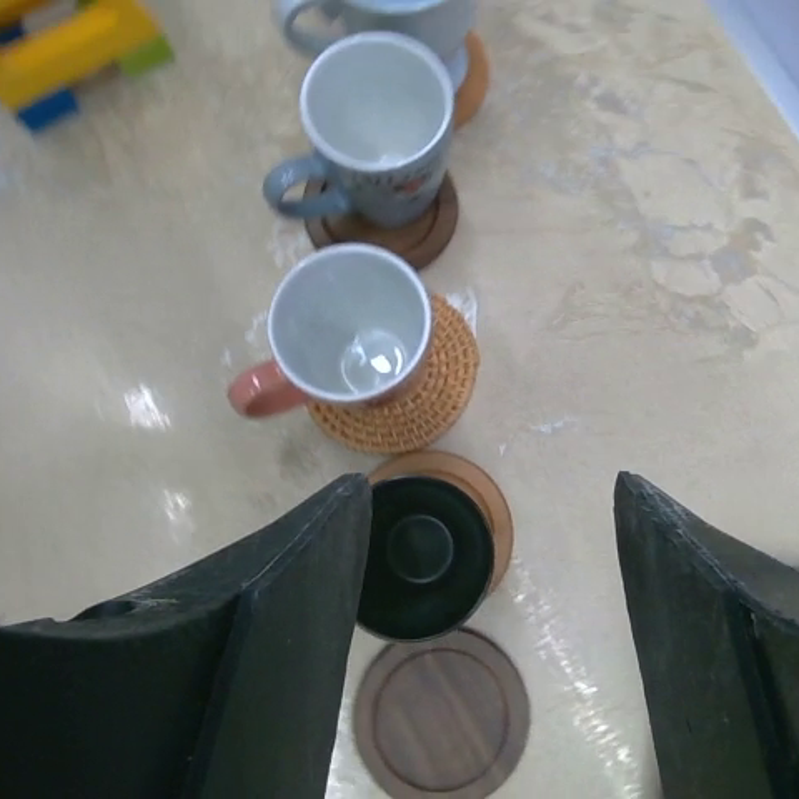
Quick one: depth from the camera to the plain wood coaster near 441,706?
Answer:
33.4 cm.
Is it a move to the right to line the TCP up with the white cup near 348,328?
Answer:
No.
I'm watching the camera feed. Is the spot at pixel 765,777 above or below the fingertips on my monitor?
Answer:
Below.
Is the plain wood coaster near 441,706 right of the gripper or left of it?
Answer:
Left.
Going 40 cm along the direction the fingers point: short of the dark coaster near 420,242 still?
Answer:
No.
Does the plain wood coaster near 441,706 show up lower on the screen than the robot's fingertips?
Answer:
Yes.
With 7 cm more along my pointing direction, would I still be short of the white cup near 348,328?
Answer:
Yes.
